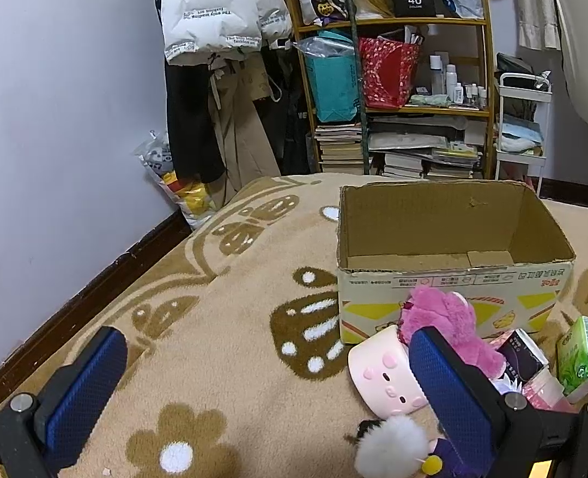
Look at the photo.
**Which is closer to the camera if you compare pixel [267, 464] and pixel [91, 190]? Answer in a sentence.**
Out of pixel [267, 464] and pixel [91, 190], closest to the camera is pixel [267, 464].

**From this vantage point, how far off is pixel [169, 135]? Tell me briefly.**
Pixel [169, 135] appears at a camera distance of 1141 millimeters.

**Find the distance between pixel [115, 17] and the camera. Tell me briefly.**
The image puts pixel [115, 17] at a depth of 970 millimeters.

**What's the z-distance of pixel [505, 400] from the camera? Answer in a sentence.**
In this image, the depth of pixel [505, 400] is roughly 65 millimeters.

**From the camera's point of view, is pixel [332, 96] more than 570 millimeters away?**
Yes.

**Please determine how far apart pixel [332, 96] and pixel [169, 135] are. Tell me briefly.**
The straight-line distance between pixel [332, 96] and pixel [169, 135] is 610 millimeters.

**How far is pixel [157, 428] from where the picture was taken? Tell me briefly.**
The z-distance from the camera to pixel [157, 428] is 280 millimeters.

